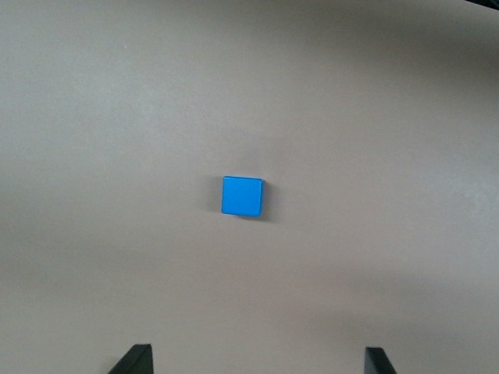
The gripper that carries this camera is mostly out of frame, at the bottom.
Give me the side offset to the blue block at column 241, row 191, measured from the fingertips.
4.4 cm to the left
In gripper-forward terms, how far away is the blue block at column 241, row 191 from the tips?
About 31.0 cm
